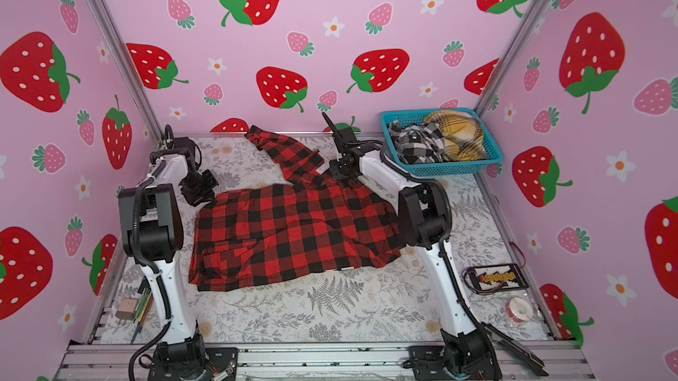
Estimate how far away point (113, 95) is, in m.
0.990
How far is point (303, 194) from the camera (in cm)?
104.1
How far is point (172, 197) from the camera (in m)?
0.598
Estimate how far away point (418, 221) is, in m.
0.664
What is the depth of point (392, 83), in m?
1.104
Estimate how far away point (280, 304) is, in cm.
84.7
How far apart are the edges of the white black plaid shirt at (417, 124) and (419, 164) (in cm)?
17.4
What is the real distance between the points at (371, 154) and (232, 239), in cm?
47.4
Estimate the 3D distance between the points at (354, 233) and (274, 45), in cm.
62.7
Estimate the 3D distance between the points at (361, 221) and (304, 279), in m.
0.251
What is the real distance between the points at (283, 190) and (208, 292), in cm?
36.8
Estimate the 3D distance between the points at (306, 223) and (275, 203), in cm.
13.3
